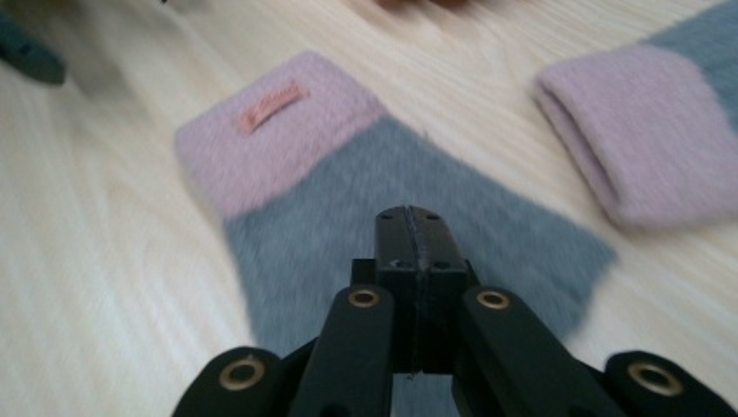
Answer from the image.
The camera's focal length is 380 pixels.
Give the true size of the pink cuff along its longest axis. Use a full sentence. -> Taking its longest dimension, the pink cuff measures about 8.4cm.
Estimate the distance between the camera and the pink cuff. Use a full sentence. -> Relative to the camera, the pink cuff sits at a depth of 16.2cm.
